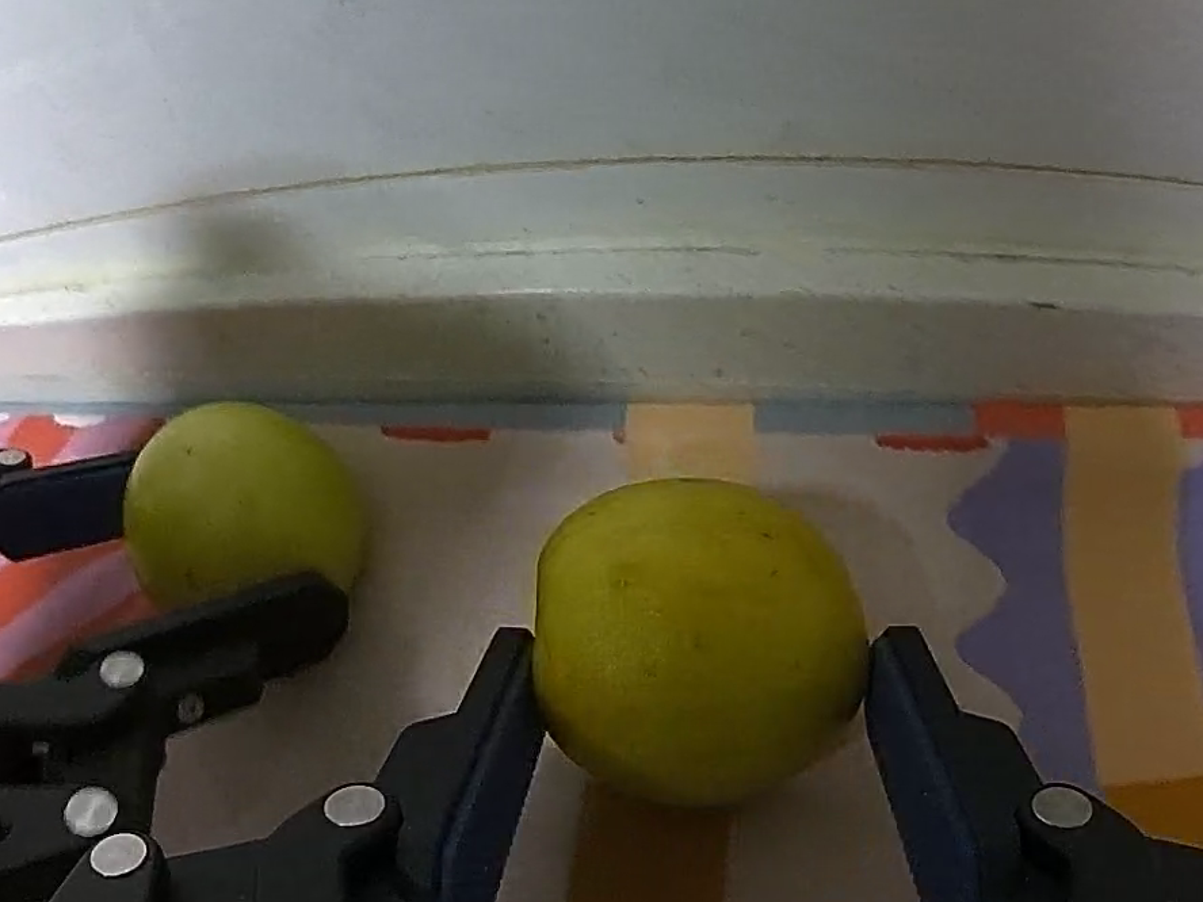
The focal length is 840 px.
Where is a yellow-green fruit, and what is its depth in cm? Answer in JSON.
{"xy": [697, 618], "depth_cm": 9.9}
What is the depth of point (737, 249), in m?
0.15
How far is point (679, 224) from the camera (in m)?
0.15
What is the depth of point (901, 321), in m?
0.15
